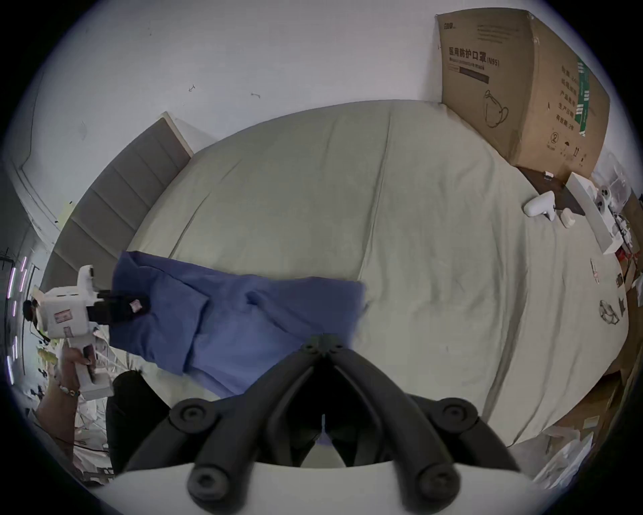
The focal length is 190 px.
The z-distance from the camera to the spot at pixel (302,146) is 20.5 in.
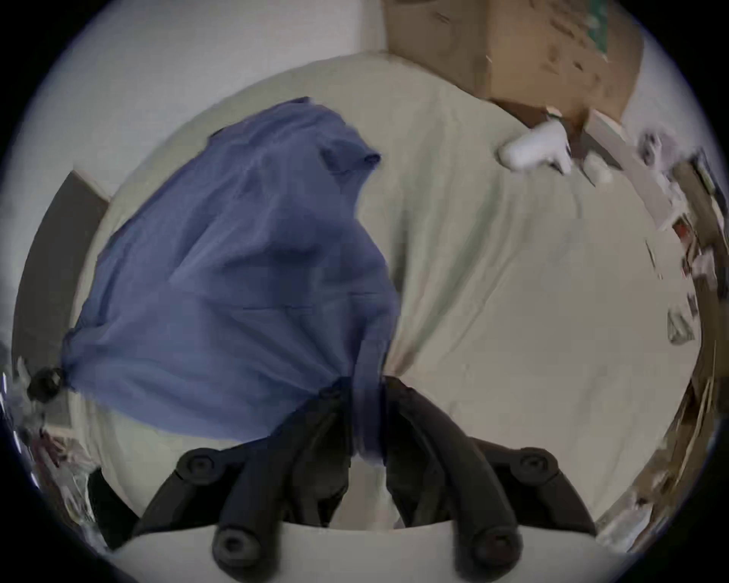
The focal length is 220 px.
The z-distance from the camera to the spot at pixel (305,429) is 2.4 in.
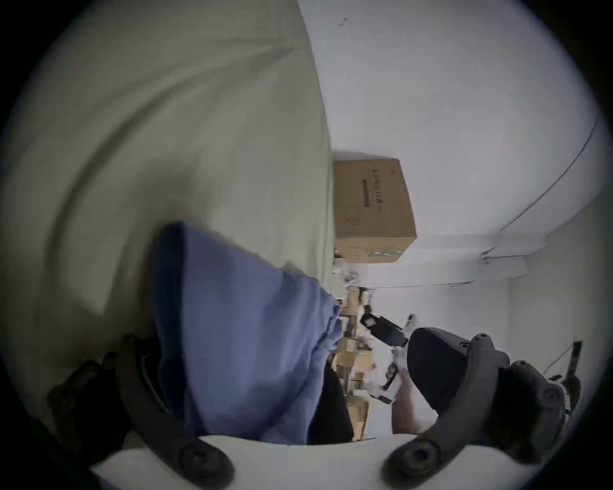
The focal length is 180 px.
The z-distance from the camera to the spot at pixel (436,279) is 106.7 in.
